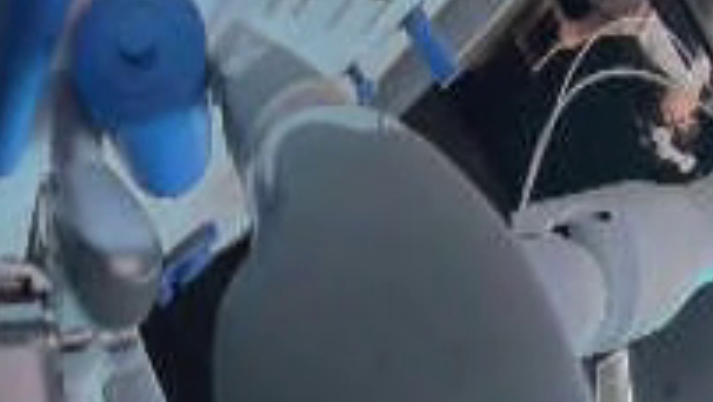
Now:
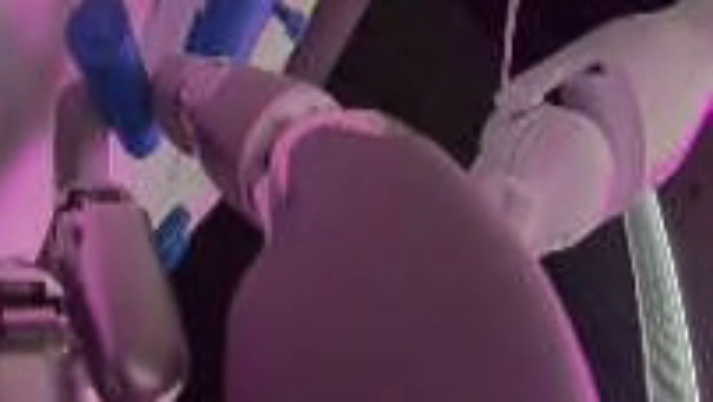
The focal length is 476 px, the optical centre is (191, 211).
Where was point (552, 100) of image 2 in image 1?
[561, 232]
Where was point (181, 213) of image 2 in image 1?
[208, 230]
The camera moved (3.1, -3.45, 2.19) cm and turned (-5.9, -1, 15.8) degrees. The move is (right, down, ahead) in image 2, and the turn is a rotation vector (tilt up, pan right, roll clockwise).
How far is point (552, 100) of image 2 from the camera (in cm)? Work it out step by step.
Match in image 1: (561, 232)
Lens distortion: too large to triangulate
Estimated depth ≈ 29.0 cm
